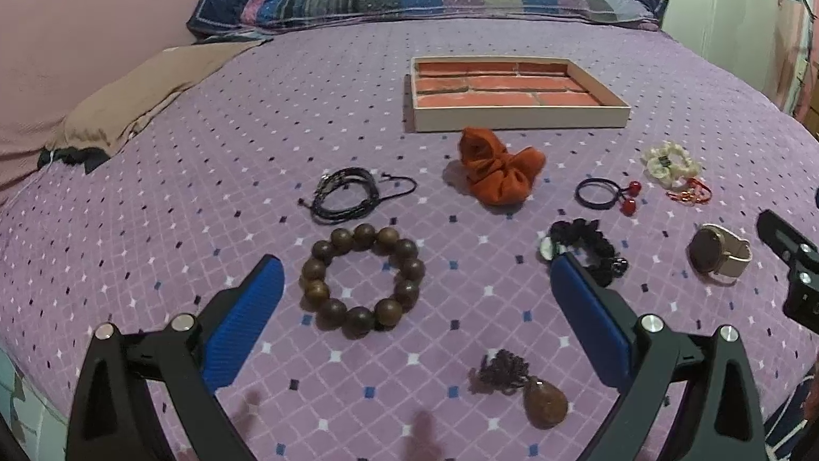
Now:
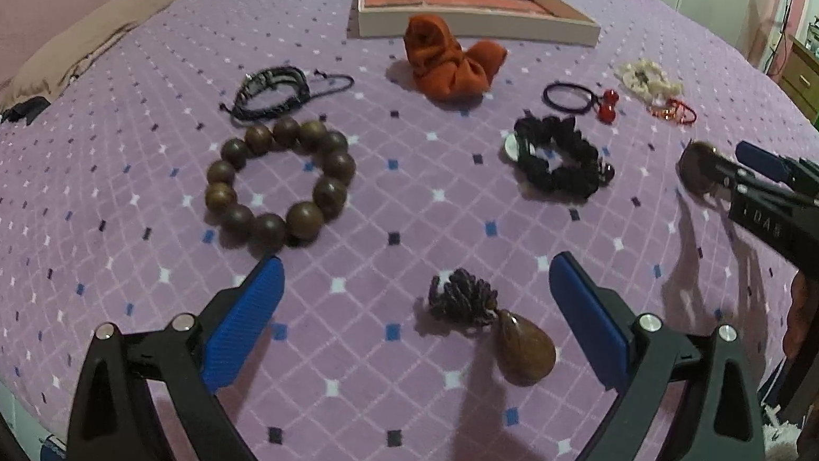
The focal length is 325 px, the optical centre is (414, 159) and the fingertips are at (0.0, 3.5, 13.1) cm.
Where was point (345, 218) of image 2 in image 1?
[417, 309]
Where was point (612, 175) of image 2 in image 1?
[626, 267]
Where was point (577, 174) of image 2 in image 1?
[597, 271]
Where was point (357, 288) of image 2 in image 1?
[427, 361]
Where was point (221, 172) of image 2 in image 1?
[316, 270]
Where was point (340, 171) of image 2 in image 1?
[414, 274]
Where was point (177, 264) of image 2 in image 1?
[277, 340]
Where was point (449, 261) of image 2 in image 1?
[495, 341]
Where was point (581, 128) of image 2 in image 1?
[605, 226]
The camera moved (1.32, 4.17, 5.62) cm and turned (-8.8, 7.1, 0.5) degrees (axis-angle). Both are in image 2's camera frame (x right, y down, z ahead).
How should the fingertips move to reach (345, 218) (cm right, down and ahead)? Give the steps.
Same point in image 1: (417, 309)
Lens distortion: too large to triangulate
Estimated depth ≈ 17.3 cm
Right of the camera = (x - centre x) · depth / focal length = (345 - 414) · 17.3 / 325 = -3.7 cm
Down from the camera = (y - centre y) · depth / focal length = (218 - 159) · 17.3 / 325 = 3.1 cm
From the fingertips = (right, down, depth) - fingertips = (-3.7, 3.1, 17.3) - (0.0, 3.5, 13.1) = (-3.7, -0.4, 4.2) cm
Between the fingers? no
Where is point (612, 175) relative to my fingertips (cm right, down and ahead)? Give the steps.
Same point in image 1: (626, 267)
Lens distortion: too large to triangulate
Estimated depth ≈ 18.9 cm
Right of the camera ≈ 13.3 cm
Down from the camera ≈ 1.1 cm
From the fingertips = (right, down, depth) - fingertips = (13.3, 1.1, 18.9) - (0.0, 3.5, 13.1) = (13.3, -2.4, 5.8) cm
Between the fingers? no
